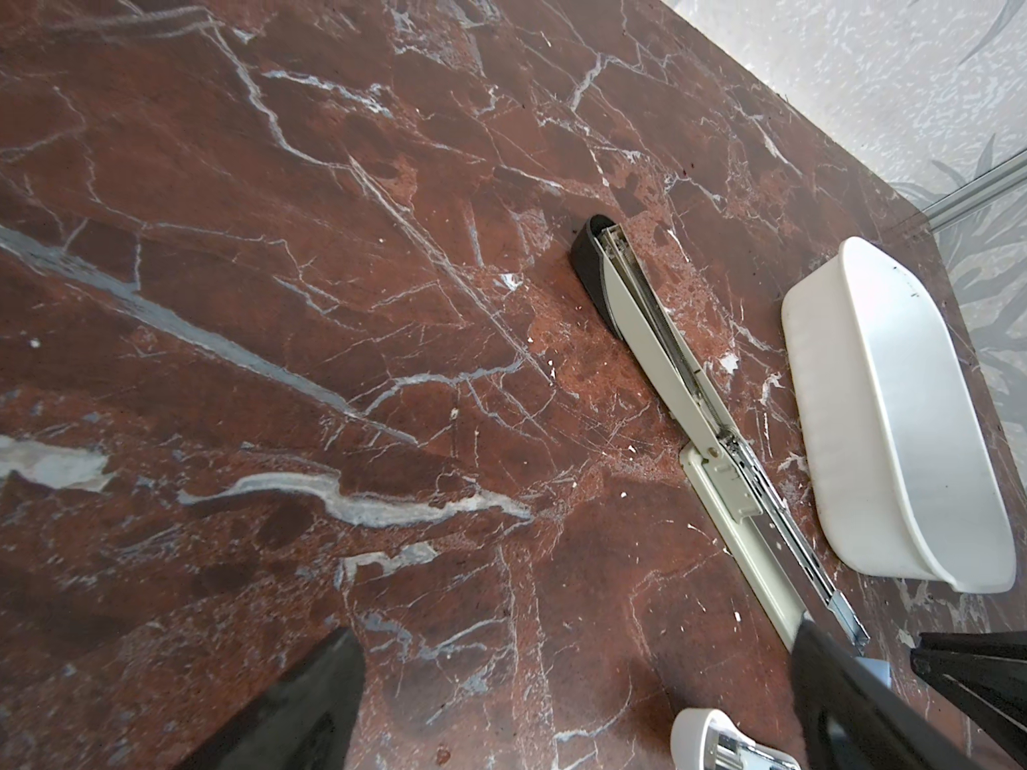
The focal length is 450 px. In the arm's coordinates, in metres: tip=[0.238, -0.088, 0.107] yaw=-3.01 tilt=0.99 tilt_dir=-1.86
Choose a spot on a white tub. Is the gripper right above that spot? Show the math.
White tub: at (849, 333)
Spot straight below the gripper: (431, 631)
Offset right in the image ≈ 0.255 m
Offset up in the image ≈ 0.170 m
Image right, in the arm's axes = (cos(yaw), sin(yaw)) = (cos(-3.01), sin(-3.01)) = (-0.991, -0.131)
Image up, in the arm's axes = (-sin(yaw), cos(yaw)) = (0.131, -0.991)
Move = offset right × image right + offset up × image up = 0.255 × (-0.991, -0.131) + 0.170 × (0.131, -0.991) = (-0.230, -0.202) m
New position = tip + move = (0.238, -0.088) + (-0.230, -0.202) = (0.008, -0.290) m
Length of the move = √((-0.230)² + (-0.202)²) = 0.306 m
Lined up (within 0.02 m)? 0.306 ≥ 0.02, so no
